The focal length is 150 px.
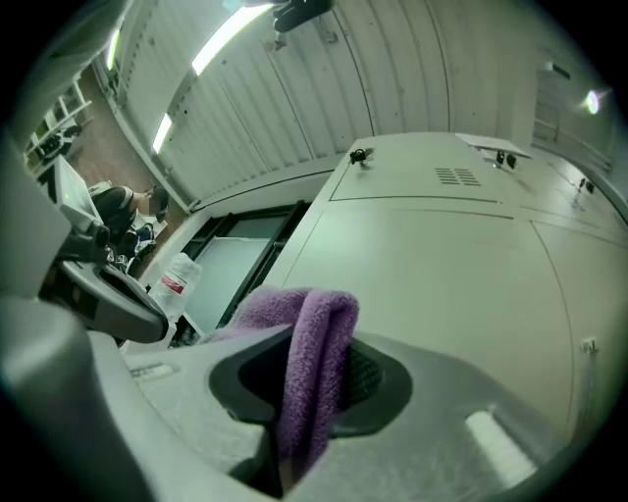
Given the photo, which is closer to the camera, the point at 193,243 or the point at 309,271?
the point at 309,271

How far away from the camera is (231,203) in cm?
248.8

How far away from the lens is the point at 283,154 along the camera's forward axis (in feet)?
5.632

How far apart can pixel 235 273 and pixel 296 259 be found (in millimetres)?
1611

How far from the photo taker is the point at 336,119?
1.193 meters

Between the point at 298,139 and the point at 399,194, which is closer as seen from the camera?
the point at 399,194

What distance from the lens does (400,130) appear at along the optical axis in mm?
1058

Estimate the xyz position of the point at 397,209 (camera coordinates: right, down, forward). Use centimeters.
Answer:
(10.5, -5.4, 17.0)

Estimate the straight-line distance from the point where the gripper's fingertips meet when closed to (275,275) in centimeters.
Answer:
8.0

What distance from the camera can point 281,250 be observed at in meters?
1.407

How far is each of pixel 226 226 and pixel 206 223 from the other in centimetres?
104.8

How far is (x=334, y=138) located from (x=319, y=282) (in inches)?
69.58

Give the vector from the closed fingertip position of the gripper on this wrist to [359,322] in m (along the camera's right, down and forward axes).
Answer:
(0.042, 0.002, 0.000)

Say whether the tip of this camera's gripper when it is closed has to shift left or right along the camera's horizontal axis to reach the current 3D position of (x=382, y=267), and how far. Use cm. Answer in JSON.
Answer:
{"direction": "right", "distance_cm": 6.9}

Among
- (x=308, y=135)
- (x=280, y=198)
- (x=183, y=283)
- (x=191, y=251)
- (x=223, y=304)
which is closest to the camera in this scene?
(x=183, y=283)

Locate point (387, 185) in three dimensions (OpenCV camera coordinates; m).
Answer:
(0.115, -0.106, 0.212)

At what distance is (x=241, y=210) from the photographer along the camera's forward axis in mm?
2524

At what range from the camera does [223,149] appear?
6.158 ft

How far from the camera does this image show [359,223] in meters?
0.178

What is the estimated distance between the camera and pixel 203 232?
9.550ft

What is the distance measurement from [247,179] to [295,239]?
265.6cm

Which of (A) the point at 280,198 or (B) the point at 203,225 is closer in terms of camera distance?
(A) the point at 280,198

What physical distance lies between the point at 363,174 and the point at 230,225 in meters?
2.984

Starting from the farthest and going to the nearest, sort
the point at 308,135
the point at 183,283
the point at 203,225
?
the point at 203,225, the point at 308,135, the point at 183,283

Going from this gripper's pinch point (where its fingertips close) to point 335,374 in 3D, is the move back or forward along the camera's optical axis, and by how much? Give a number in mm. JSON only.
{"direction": "back", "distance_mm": 28}

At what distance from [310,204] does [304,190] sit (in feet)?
0.625

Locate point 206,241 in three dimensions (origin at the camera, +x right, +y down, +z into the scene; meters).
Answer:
(-1.988, -0.187, 2.369)
